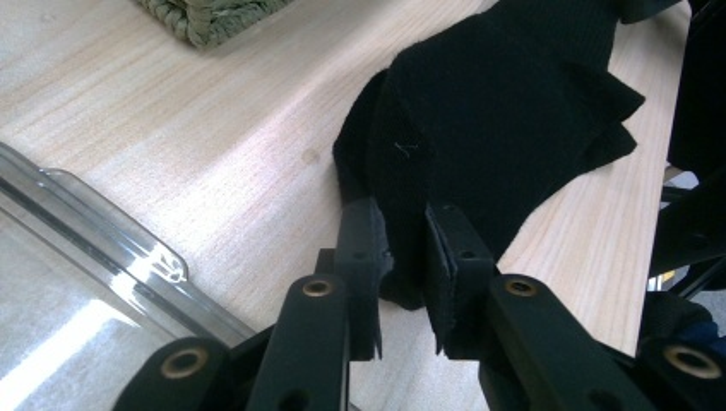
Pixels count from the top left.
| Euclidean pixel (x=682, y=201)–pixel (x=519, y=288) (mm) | 398 |
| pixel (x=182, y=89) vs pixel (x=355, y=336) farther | pixel (x=182, y=89) |
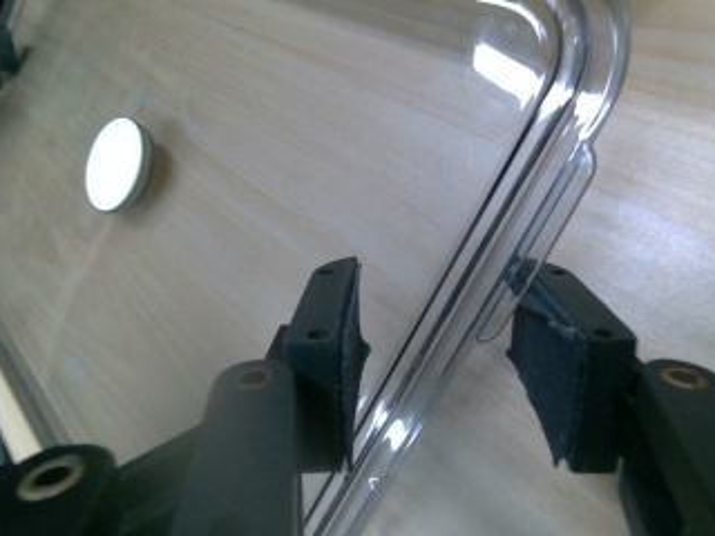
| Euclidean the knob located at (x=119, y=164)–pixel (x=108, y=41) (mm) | 79 |
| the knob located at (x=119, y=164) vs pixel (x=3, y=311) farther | pixel (x=3, y=311) |
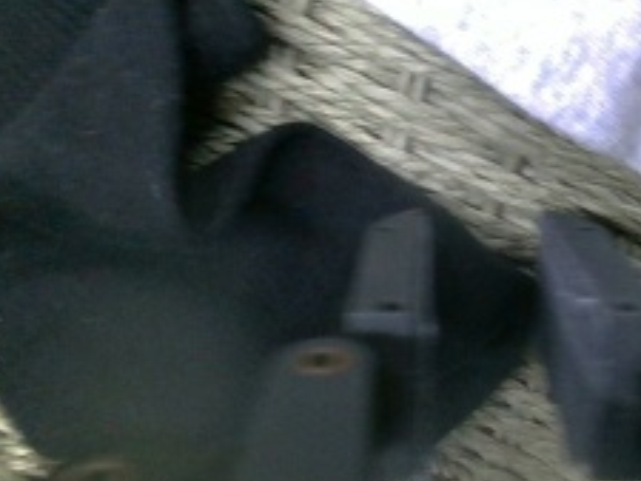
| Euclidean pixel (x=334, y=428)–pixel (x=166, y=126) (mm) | 53 |
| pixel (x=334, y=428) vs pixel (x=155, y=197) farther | pixel (x=155, y=197) |
